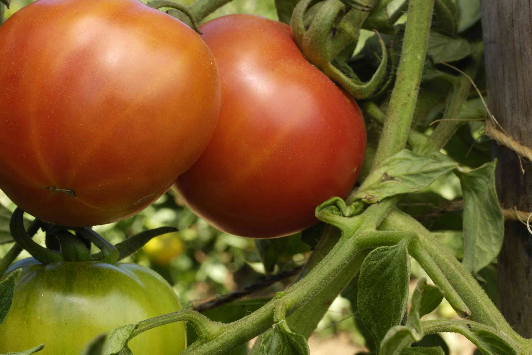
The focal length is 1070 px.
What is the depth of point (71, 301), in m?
0.364
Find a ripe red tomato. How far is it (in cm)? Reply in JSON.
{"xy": [92, 106], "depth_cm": 33.9}
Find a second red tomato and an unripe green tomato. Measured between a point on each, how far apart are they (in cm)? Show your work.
Second red tomato: pixel (272, 134), depth ≈ 38.7 cm
Unripe green tomato: pixel (76, 324), depth ≈ 35.9 cm
Offset across the image ≈ 9.2 cm
Depth offset = 38.7 - 35.9 = 2.8 cm
Straight-line distance = √(offset across the image² + depth offset²) = √(9.2² + 2.8²) = 9.6 cm
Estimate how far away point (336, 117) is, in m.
0.399
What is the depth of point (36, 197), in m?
0.353
